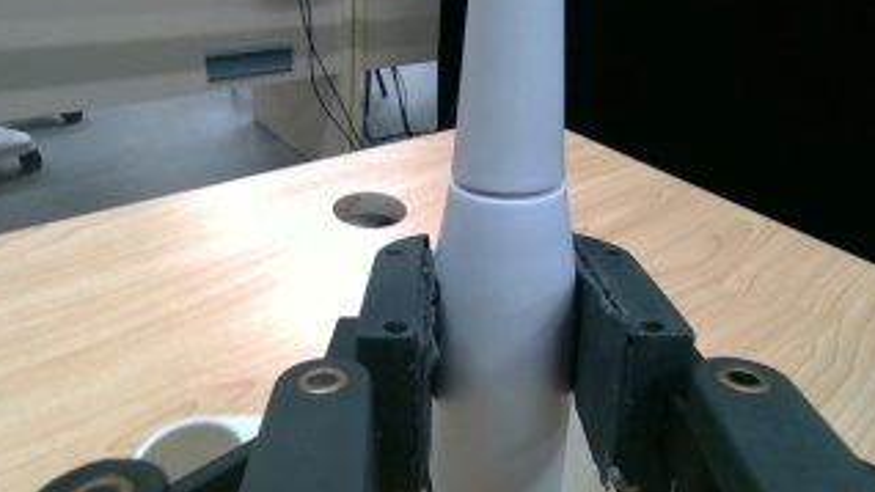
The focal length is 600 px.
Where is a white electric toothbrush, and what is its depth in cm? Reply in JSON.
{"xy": [504, 246], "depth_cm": 8.9}
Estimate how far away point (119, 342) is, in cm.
27.7
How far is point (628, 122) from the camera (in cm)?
101.6
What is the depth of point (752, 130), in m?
0.856
